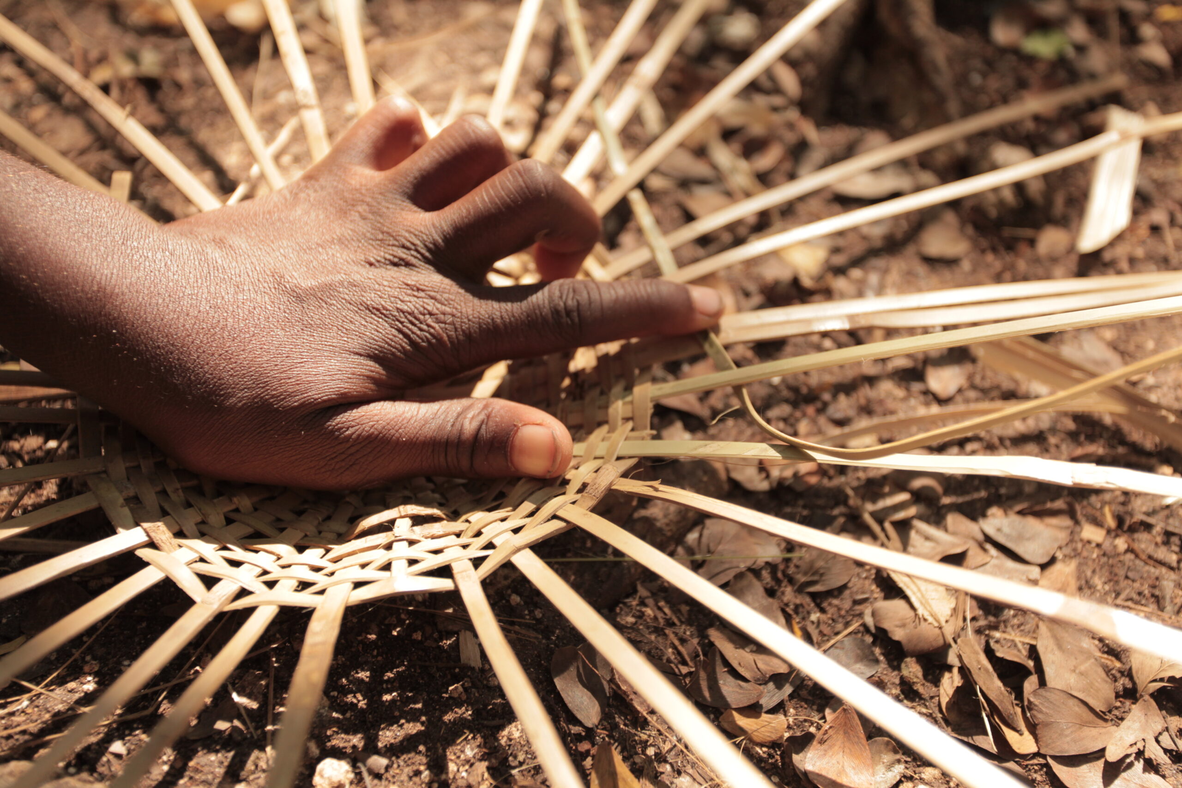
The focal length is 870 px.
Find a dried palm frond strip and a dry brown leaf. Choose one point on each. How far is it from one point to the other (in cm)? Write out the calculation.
Dried palm frond strip: at (874, 163), depth ~ 27.2 cm
Dry brown leaf: at (988, 681), depth ~ 20.4 cm
Offset in the image plane ~ 14.0 cm
Depth offset = 27.2 - 20.4 = 6.8 cm
Distance = sqrt(offset in the image plane**2 + depth offset**2) = sqrt(14.0**2 + 6.8**2) = 15.6 cm
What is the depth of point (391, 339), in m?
0.22
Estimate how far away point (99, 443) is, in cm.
21.5
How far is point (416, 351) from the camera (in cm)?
22.3
